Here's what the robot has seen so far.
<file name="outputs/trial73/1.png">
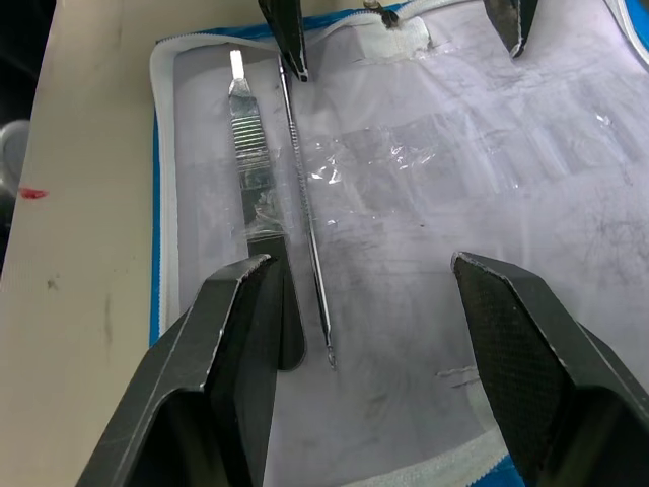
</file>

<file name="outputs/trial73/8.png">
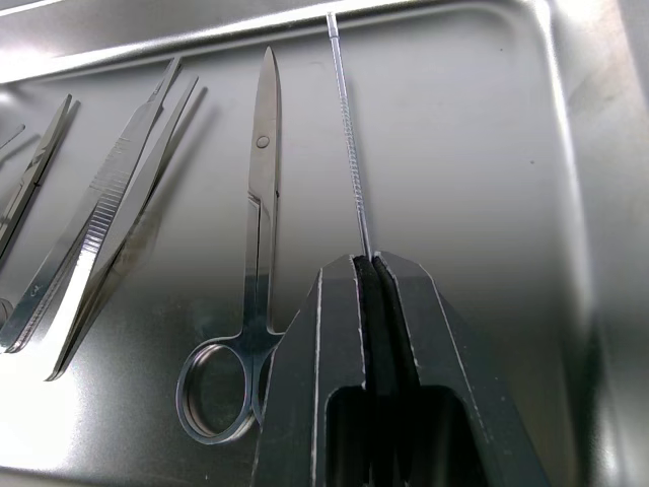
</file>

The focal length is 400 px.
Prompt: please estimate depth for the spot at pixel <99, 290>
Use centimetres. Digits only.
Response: 13.0

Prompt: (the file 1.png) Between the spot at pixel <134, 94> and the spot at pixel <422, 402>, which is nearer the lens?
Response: spot at pixel <422, 402>

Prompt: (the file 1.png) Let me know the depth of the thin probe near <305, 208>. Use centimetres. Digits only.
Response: 11.6

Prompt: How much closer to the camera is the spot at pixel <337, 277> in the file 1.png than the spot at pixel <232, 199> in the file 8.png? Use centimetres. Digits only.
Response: 2.2

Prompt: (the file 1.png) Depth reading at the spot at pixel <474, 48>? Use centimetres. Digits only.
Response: 14.0

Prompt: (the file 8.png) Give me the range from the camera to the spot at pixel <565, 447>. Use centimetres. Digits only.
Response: 8.3

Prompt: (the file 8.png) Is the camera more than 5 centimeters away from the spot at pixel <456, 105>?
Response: yes

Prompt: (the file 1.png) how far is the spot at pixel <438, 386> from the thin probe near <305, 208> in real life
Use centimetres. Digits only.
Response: 5.9

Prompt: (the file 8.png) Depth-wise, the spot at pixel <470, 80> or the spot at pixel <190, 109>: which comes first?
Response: spot at pixel <470, 80>

